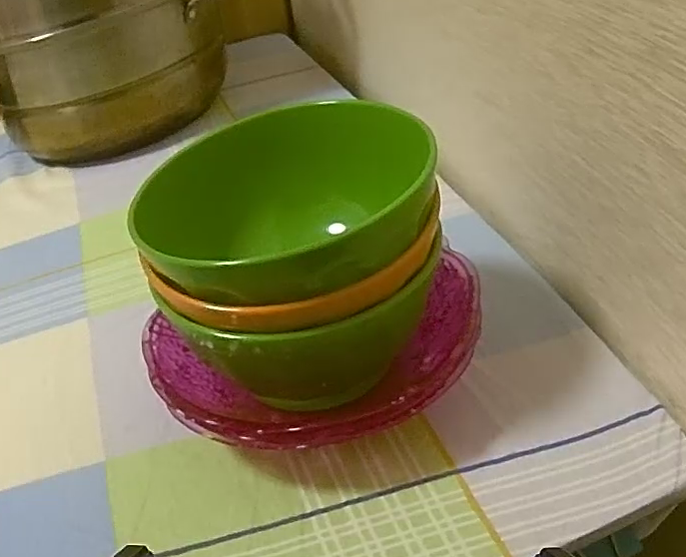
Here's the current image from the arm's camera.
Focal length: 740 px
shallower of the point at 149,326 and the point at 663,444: point at 663,444
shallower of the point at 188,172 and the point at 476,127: point at 188,172
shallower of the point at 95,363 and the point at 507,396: point at 507,396
